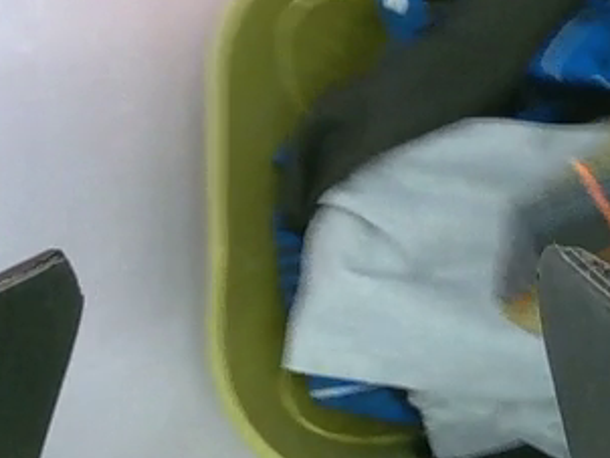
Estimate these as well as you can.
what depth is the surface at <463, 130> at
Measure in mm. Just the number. 342
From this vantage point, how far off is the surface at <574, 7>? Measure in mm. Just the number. 324
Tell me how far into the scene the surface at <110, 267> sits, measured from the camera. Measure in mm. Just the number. 404
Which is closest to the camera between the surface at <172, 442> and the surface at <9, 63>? surface at <9, 63>
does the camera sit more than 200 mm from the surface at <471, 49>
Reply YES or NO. YES
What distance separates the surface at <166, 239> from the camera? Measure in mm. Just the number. 447
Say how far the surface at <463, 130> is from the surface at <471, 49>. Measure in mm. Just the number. 35
